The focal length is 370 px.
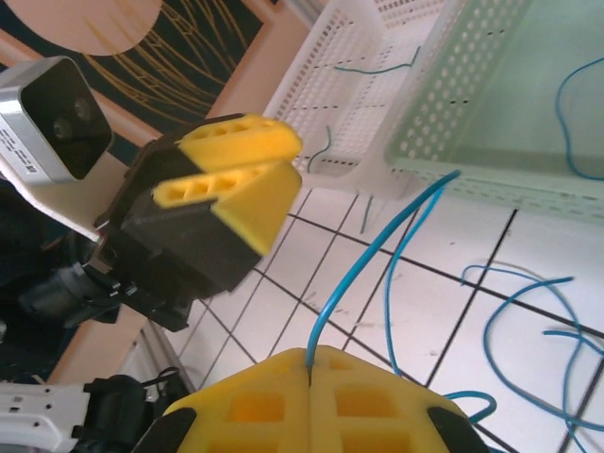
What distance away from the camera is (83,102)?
0.172 metres

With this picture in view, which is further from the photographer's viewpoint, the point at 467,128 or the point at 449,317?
the point at 467,128

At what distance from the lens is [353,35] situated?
23.32 inches

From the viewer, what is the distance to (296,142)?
0.188 m

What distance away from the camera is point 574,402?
0.248 meters

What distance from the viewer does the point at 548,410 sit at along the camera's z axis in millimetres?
254

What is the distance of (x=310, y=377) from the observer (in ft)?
0.244

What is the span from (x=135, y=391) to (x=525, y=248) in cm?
46.1

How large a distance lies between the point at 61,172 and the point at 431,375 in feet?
1.016

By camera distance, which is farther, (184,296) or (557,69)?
(557,69)

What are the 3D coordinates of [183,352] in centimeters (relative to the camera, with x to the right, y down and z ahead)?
(-19.7, 20.4, 62.0)

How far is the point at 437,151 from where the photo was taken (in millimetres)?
395

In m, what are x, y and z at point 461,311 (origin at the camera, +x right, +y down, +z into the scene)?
(0.141, 0.072, 0.329)

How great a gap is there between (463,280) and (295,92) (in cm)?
38.4

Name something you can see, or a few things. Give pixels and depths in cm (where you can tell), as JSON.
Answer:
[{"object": "white basket", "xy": [311, 94], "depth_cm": 58.4}, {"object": "blue cable", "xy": [369, 249]}, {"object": "white tiled counter", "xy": [557, 237], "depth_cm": 30.0}, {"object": "pale green basket", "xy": [453, 113], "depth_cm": 39.6}]

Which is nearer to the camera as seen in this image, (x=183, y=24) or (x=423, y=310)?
(x=423, y=310)

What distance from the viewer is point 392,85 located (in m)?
0.539

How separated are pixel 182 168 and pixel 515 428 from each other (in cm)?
28.6
